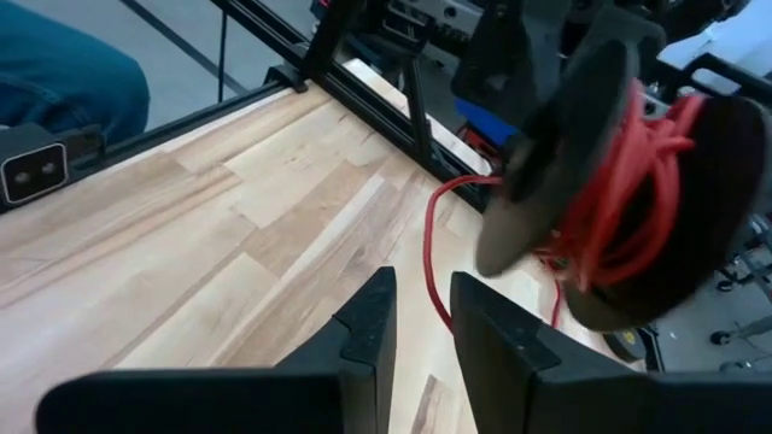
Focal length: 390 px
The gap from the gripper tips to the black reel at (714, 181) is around 6.9 centimetres.
